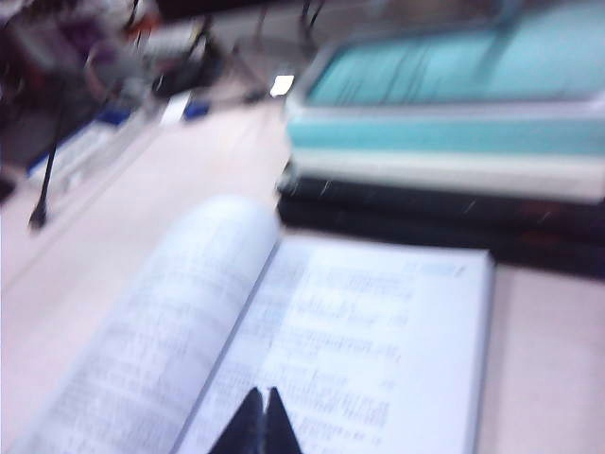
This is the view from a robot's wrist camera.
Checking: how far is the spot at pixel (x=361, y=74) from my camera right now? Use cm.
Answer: 40.8 cm
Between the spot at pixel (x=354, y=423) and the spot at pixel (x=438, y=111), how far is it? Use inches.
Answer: 9.1 in
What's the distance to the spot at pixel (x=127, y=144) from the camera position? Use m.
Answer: 0.692 m
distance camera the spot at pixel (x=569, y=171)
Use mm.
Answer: 292 mm
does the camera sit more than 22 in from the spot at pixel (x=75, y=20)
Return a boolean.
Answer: true
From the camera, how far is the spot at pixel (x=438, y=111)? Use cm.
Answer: 32.7 cm
